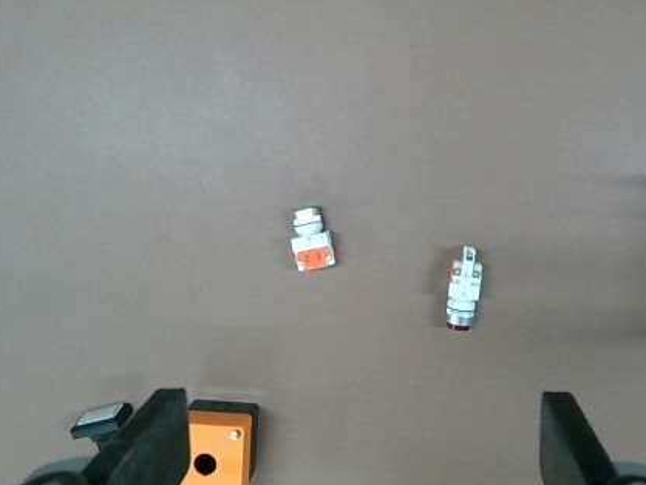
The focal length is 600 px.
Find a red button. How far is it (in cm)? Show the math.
Pixel: (462, 291)
Opposite edges: (460, 330), (469, 246)
Apparent span = sqrt((469 - 460)^2 + (330 - 246)^2) = 84 px
Physical span: about 8.5 cm
Depth = focal length * physical span / apparent span = 600 * 8.5 / 84 = 60.7 cm
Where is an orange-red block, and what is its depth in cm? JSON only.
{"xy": [312, 244], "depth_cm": 59.9}
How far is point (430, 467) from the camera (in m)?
0.636
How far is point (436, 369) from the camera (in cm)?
63.3
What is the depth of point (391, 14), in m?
0.618
